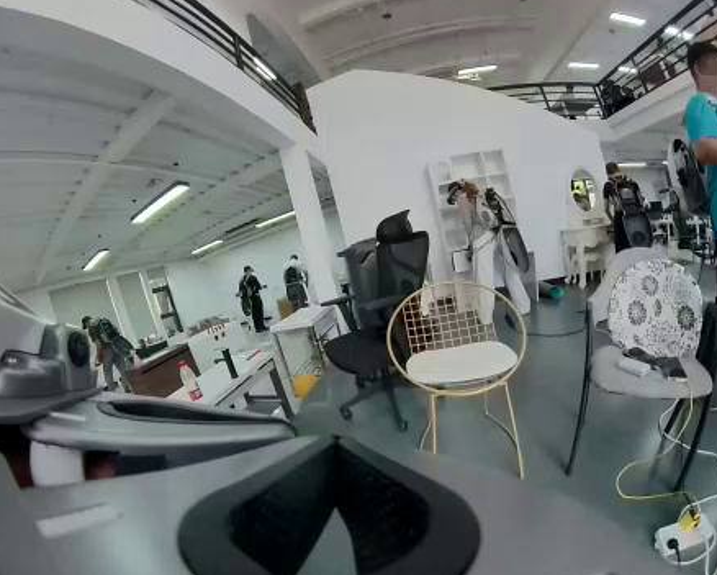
Prompt: Quick one: point (x=547, y=197) or point (x=270, y=357), which is farther out from the camera? Answer in a sentence.
Response: Point (x=547, y=197) is farther.

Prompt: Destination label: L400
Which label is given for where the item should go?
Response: L400

Prompt: Point (x=315, y=379) is how far from the camera? Tell me briefly.
Response: Maybe 6.9 feet.

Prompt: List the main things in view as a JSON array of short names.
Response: ["black office chair", "gold wire chair", "grey chair", "floral round cushion", "white shelf", "dressing table with mirror", "white tables", "bottle", "power strip", "cables", "people", "railing"]

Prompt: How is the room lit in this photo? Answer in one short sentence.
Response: The room is brightly lit, with long ceiling lights switched on.

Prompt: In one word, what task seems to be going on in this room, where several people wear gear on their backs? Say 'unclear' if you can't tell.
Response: Unclear

Prompt: Quick one: depth of the cushion at pixel (x=460, y=366)? Answer in a sentence.
Response: I'd say 2.7 feet.

Prompt: quick q: point (x=454, y=172) farther from cam than point (x=306, y=325)?
Response: Yes.

